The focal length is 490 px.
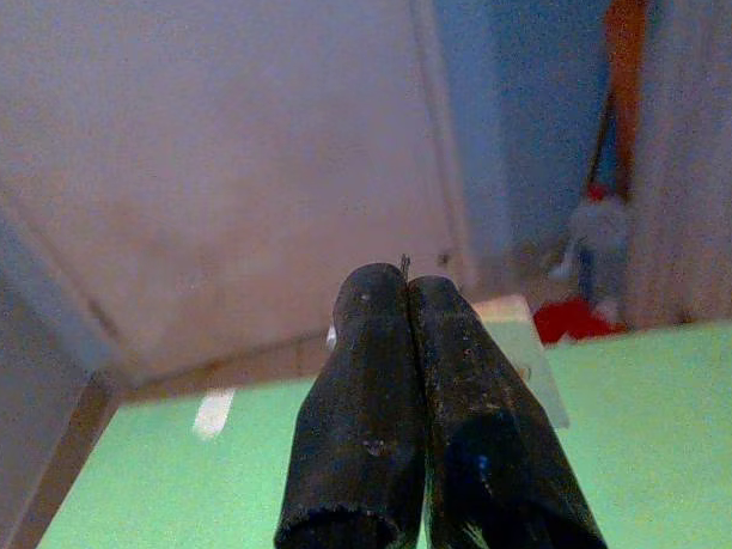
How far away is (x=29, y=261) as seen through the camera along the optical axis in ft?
3.275

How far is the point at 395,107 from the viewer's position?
35.71 inches

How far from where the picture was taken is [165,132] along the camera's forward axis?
0.881m

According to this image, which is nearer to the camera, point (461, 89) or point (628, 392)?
point (628, 392)

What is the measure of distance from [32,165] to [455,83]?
800 millimetres

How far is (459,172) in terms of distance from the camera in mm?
987

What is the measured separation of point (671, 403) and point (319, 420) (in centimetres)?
34.7

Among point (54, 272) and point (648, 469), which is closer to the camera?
point (648, 469)

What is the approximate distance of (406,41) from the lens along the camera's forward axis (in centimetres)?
85.2

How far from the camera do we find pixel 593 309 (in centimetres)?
90.5

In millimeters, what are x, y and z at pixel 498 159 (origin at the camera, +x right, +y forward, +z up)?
(270, 983, 235)

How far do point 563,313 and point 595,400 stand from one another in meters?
0.610

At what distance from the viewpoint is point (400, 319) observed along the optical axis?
0.078 m

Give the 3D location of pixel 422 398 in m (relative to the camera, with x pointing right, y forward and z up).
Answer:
(0.008, 0.066, -0.017)

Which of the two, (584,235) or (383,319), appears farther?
(584,235)

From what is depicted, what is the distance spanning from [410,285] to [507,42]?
92.0cm

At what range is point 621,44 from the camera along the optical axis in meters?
0.822

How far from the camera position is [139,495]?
0.395 metres

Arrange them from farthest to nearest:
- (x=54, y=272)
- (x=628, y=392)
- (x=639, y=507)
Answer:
1. (x=54, y=272)
2. (x=628, y=392)
3. (x=639, y=507)

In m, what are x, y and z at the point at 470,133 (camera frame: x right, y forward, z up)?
(0.207, 0.950, 0.279)

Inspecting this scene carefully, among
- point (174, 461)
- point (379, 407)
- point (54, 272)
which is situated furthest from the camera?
point (54, 272)

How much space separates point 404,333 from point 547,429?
0.024 metres

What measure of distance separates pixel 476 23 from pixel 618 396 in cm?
73.8
